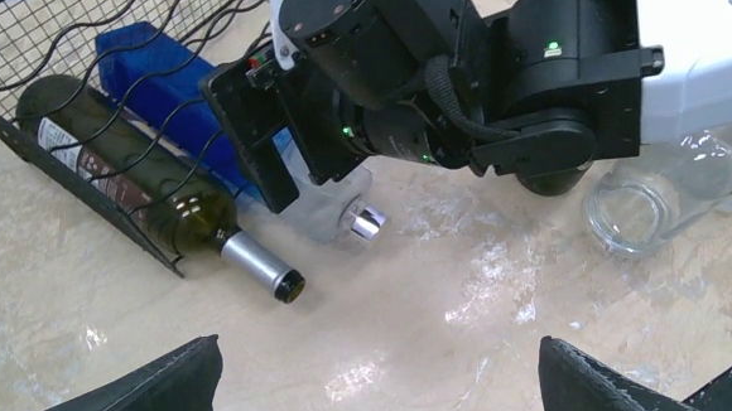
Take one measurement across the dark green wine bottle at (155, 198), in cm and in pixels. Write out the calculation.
Actual size ≈ 6.1 cm
Opposite edges: (137, 223), (183, 163)
Size in the image = sqrt((183 - 137)^2 + (223 - 163)^2) = 76 px
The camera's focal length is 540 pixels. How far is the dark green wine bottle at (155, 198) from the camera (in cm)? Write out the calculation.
Distance from the camera = focal length * actual size / size in the image = 540 * 6.1 / 76 = 43.3 cm
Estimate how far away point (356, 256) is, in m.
0.515
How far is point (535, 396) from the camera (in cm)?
48.5
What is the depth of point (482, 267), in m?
0.525
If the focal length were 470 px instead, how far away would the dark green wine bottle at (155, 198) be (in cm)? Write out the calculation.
Distance from the camera = focal length * actual size / size in the image = 470 * 6.1 / 76 = 37.7 cm
